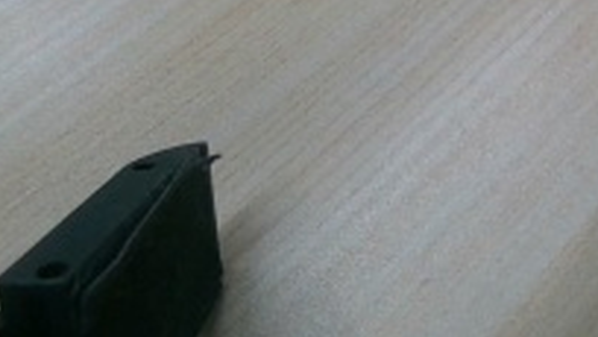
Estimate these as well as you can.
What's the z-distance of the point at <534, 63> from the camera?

Roughly 11.7 cm

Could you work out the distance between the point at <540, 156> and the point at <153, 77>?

Roughly 7.4 cm

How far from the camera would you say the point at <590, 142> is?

Roughly 10.8 cm

